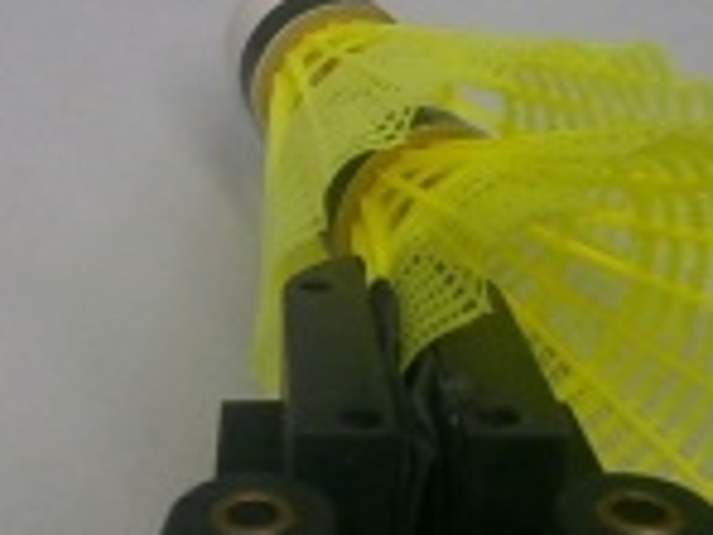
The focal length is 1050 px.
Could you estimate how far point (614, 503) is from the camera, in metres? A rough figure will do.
0.07m
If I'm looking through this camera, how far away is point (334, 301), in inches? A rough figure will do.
4in
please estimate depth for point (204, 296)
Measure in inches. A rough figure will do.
6in
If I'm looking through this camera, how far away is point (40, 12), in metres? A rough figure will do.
0.19m
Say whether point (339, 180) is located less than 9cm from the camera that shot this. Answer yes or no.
no
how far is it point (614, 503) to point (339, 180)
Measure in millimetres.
57mm
